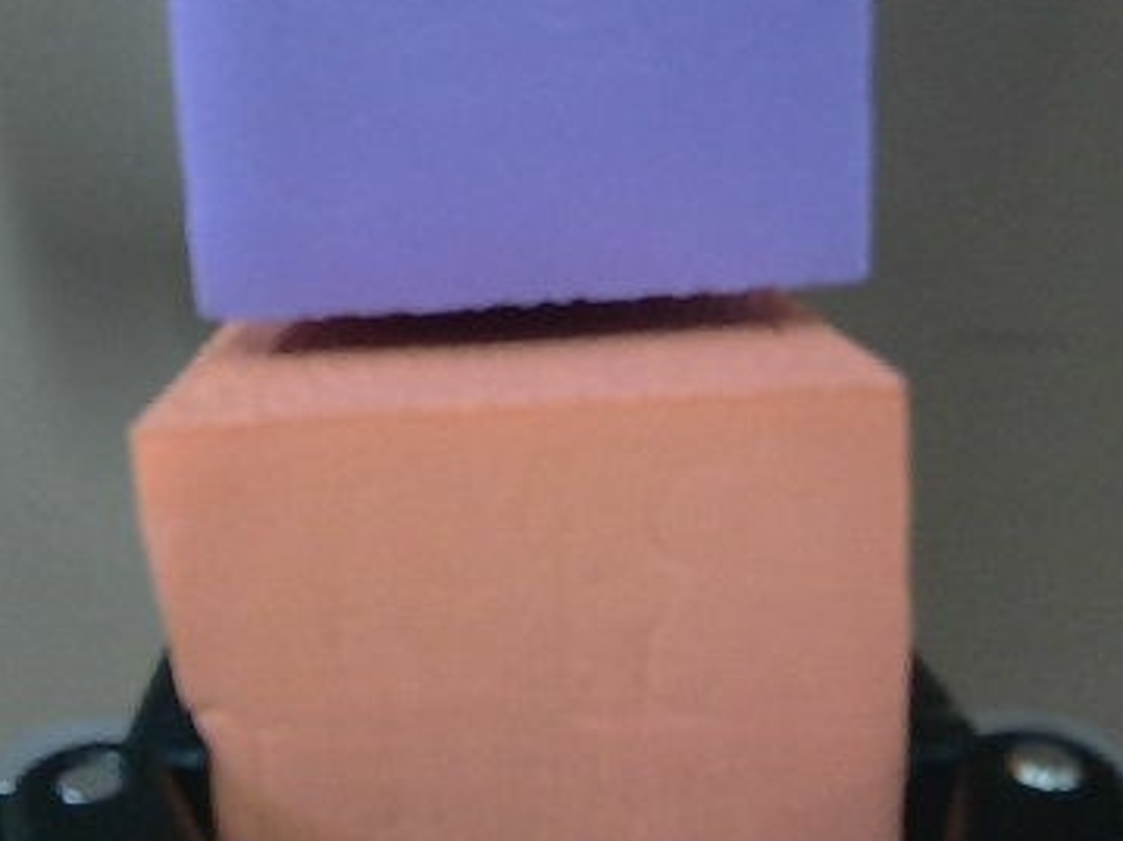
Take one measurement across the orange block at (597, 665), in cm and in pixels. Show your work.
Physical size ≈ 5.7 cm
Edges: (176, 671), (911, 661)
Apparent size = √((911 - 176)² + (671 - 661)²) = 735 px
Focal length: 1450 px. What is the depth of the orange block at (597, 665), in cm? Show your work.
Distance = focal length · physical size / apparent size = 1450 · 5.7 / 735 = 11.2 cm
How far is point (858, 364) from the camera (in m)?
0.11
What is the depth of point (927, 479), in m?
0.19
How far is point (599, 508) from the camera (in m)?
0.11
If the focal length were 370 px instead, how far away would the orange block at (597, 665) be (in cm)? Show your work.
Distance = focal length · physical size / apparent size = 370 · 5.7 / 735 = 2.9 cm
